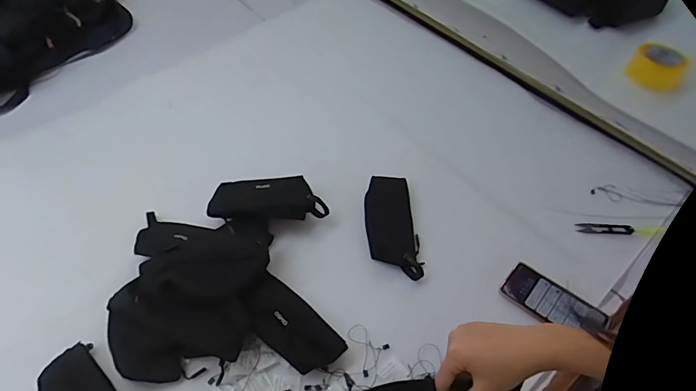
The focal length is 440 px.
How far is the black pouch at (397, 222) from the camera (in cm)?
83.9
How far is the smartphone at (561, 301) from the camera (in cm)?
74.6
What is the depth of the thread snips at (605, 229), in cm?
84.4
